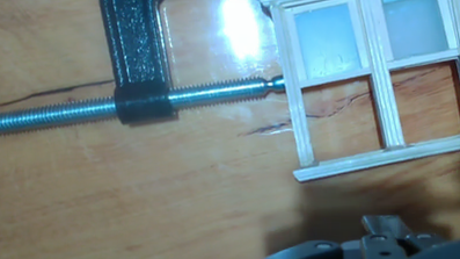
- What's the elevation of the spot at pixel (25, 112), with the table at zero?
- 0.015 metres
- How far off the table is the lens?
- 0.401 metres
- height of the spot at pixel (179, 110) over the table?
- 0.000 metres
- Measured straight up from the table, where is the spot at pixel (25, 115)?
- 0.016 metres
